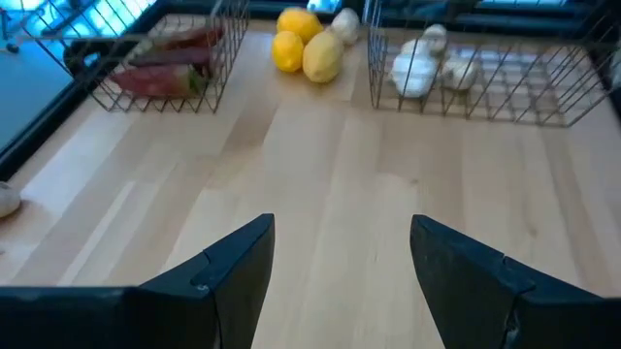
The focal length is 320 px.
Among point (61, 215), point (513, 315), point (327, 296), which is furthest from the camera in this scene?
point (61, 215)

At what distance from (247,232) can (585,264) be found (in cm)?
33.0

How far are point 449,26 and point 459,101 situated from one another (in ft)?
0.525

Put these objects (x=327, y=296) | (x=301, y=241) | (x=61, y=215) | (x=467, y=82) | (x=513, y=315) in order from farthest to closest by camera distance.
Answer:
1. (x=467, y=82)
2. (x=61, y=215)
3. (x=301, y=241)
4. (x=327, y=296)
5. (x=513, y=315)

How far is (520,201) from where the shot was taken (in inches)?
12.57

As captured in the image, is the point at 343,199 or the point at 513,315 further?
the point at 343,199

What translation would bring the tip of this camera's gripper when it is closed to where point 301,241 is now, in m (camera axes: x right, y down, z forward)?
(-0.022, 0.044, 0.198)

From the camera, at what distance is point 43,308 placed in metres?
0.035

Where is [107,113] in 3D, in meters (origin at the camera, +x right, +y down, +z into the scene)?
(-0.287, -0.089, 0.434)

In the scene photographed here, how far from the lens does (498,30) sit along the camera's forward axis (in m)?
0.485

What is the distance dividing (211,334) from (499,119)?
16.68 inches

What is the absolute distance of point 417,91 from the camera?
389mm

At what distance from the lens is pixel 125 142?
39.8 cm

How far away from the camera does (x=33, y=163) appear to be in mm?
387

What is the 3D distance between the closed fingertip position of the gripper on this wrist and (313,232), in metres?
0.206

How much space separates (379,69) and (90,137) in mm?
403

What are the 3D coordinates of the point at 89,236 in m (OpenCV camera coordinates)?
(-0.232, 0.061, 0.323)

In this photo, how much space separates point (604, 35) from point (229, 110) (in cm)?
53.8

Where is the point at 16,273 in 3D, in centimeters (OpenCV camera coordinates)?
(-28.9, 9.4, 30.3)

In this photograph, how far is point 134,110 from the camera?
1.427 ft

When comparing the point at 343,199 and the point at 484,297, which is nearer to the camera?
the point at 484,297

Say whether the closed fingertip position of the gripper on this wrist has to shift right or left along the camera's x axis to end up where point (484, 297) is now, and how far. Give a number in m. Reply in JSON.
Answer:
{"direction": "right", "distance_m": 0.027}

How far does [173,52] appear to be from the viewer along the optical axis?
0.441 meters

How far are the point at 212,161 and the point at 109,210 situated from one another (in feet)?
0.398

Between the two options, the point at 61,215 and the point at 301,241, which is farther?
the point at 61,215

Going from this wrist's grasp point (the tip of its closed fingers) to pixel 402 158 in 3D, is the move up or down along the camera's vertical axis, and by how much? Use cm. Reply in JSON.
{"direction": "up", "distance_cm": 4.1}

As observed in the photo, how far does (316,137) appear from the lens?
1.266ft
